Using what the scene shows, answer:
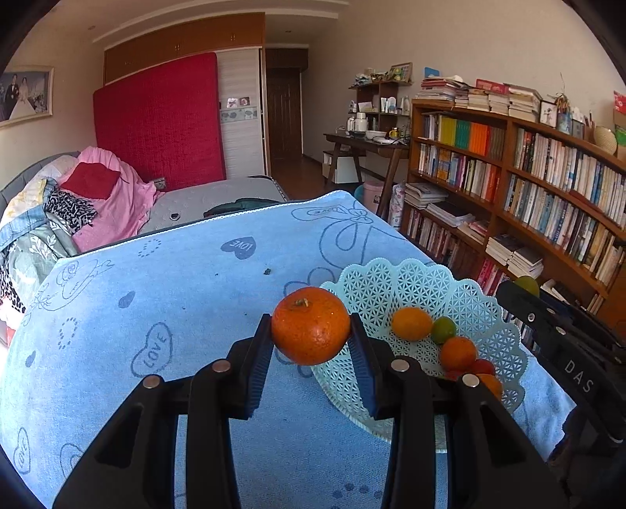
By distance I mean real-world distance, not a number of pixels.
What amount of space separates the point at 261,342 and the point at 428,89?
180.4 centimetres

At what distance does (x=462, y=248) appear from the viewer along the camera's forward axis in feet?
4.384

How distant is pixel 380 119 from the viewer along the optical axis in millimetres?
1917

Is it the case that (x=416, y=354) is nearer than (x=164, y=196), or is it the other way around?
(x=416, y=354)

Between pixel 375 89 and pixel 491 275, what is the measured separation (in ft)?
6.681

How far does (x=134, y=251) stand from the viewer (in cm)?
40.5

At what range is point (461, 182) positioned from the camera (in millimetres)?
1265

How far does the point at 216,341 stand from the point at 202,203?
1.602 m

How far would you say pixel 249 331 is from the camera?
0.260 metres

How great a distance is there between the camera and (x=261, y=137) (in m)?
3.038

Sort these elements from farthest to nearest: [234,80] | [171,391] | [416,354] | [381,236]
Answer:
[234,80] → [381,236] → [416,354] → [171,391]

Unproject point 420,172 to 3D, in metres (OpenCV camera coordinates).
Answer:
(0.813, -0.637, 1.568)

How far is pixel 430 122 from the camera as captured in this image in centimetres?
138.3

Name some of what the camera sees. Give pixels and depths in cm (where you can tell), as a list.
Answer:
- pale lattice fruit basket [395, 282]: 26.8 cm
- green fruit [526, 283]
- orange mandarin [310, 325]: 10.1 cm
- blue patterned cloth [156, 294]: 30.4 cm

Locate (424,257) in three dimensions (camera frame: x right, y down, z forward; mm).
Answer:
(192, -2, 376)

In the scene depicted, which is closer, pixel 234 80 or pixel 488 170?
pixel 488 170

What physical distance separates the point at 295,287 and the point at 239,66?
3.414m

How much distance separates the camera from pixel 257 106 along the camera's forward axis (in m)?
2.813
